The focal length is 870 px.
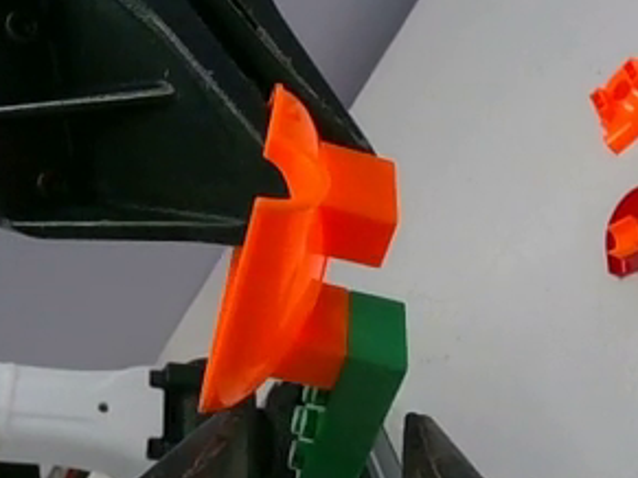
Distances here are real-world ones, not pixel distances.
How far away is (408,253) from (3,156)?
0.48m

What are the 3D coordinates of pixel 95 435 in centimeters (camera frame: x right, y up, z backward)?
(-13.3, -11.7, -50.9)

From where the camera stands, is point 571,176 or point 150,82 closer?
point 150,82

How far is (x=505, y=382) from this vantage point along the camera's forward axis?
50.9 centimetres

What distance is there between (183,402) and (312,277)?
1.464ft

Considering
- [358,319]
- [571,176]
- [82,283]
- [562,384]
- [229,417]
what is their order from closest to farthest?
[358,319]
[229,417]
[562,384]
[571,176]
[82,283]

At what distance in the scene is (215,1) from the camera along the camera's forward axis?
5.76 inches

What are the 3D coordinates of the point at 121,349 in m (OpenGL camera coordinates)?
(-0.206, -0.117, -0.902)

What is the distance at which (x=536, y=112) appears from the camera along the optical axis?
55.6 centimetres

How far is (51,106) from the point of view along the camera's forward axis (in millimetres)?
165

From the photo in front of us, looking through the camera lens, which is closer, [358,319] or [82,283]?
[358,319]

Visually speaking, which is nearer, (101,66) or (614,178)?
(101,66)

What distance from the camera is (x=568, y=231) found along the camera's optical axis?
0.50 meters

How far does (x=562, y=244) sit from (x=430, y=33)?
247mm

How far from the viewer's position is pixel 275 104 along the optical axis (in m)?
0.13

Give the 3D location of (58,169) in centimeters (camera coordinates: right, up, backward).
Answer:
(-5.1, 1.3, -17.1)

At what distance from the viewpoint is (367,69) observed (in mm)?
780

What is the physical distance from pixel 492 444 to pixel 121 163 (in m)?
0.40

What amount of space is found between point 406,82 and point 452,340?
0.23 meters

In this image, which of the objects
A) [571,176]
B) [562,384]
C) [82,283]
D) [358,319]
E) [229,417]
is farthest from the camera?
[82,283]

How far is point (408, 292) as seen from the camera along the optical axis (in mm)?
614

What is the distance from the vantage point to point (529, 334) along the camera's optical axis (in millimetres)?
505

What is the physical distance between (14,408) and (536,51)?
0.40 metres
